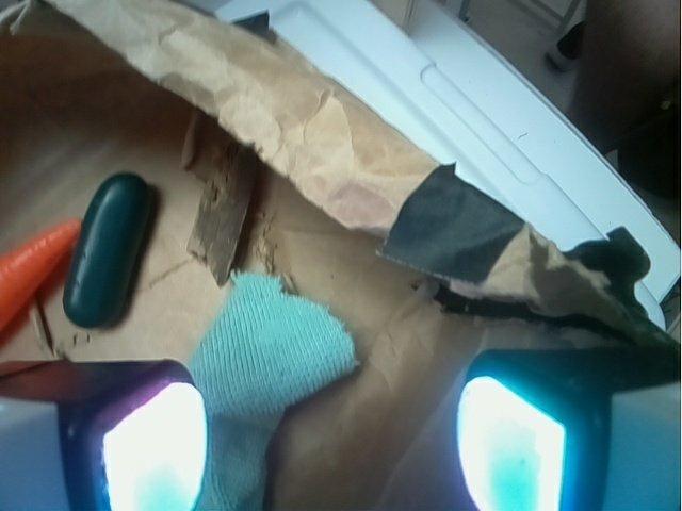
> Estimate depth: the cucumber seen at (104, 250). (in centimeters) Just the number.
16.6
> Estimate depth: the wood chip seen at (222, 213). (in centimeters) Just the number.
17.7
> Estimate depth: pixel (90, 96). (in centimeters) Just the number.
18.0
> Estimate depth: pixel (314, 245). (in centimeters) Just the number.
18.4
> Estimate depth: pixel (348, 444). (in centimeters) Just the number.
16.5
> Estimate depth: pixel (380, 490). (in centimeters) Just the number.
16.1
